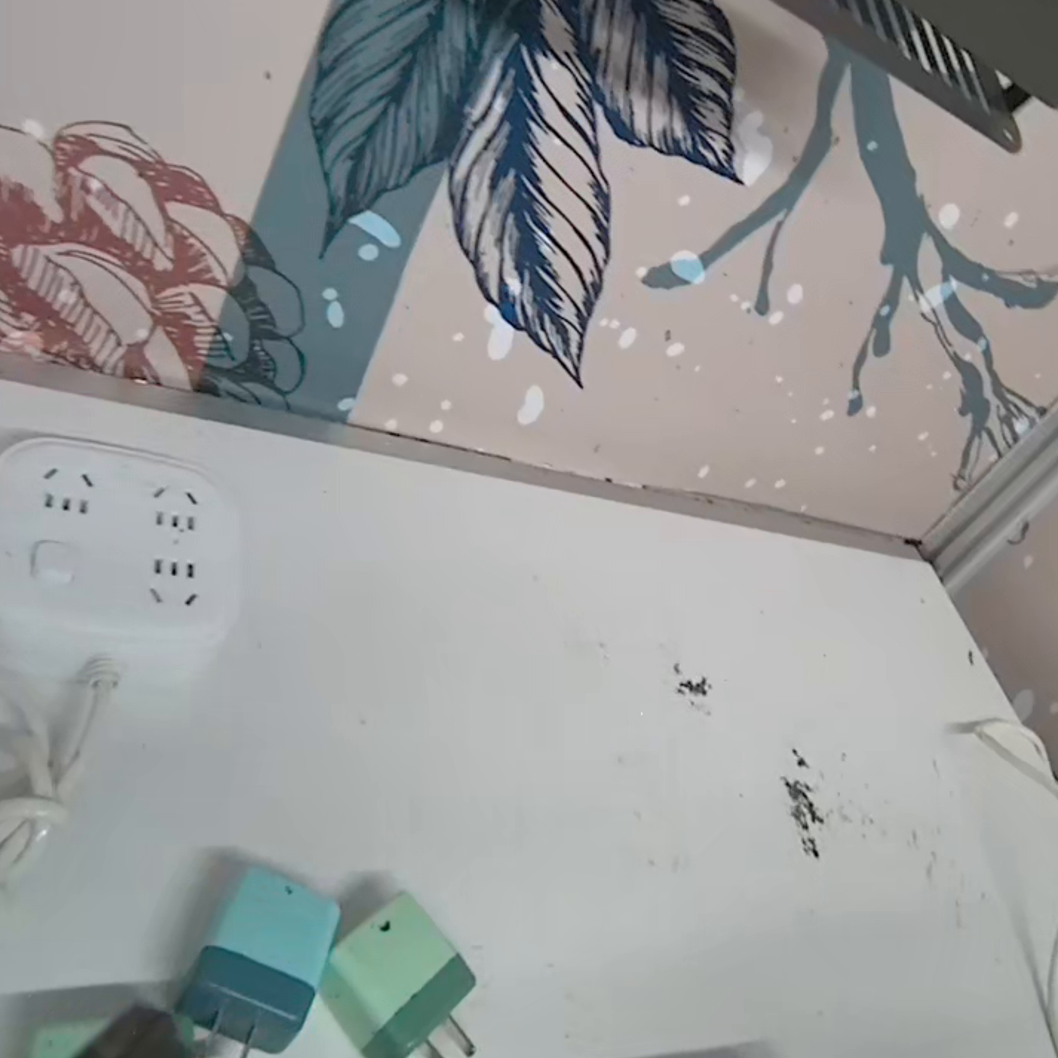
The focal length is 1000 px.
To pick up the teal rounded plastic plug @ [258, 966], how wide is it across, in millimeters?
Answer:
40 mm
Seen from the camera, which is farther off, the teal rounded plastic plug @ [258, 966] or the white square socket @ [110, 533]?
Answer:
the white square socket
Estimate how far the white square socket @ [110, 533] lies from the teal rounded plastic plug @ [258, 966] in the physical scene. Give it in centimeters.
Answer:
17.8 cm
